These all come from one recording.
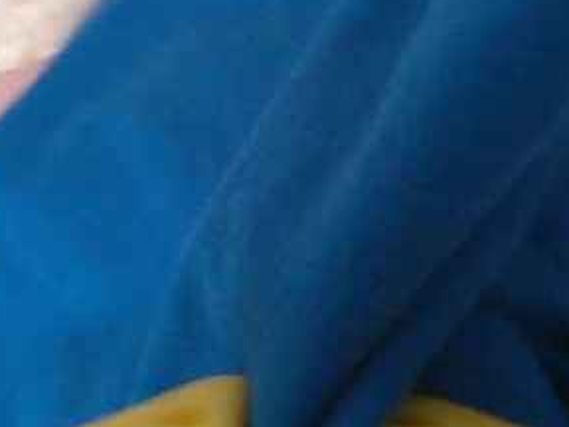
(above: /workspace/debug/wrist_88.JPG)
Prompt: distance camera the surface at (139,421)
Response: Looks like 8.1 cm.

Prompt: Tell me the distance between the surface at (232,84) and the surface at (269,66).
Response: Straight line: 1.0 cm.

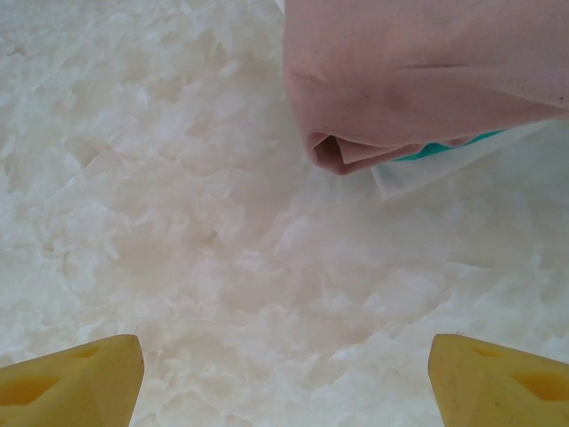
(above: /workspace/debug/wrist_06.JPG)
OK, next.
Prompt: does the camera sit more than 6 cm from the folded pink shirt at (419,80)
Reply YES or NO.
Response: YES

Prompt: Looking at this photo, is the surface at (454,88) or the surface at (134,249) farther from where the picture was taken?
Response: Farther: the surface at (134,249)

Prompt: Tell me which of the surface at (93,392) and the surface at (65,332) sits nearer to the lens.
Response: It looks like the surface at (93,392) is nearer.

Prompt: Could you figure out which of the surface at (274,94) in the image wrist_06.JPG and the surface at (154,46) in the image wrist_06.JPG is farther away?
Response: The surface at (154,46) in the image wrist_06.JPG, by depth.

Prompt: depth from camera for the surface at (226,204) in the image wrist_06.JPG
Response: Roughly 25.0 cm.

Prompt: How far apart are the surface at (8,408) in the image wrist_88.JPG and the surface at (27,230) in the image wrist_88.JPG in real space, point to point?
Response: That's roughly 4.3 cm.

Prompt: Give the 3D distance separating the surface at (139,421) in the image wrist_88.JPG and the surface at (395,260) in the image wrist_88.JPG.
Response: It's about 3.1 cm.

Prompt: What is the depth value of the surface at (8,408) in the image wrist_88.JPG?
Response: I'd say 18.9 cm.

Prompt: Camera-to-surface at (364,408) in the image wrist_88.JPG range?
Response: About 7.7 cm.

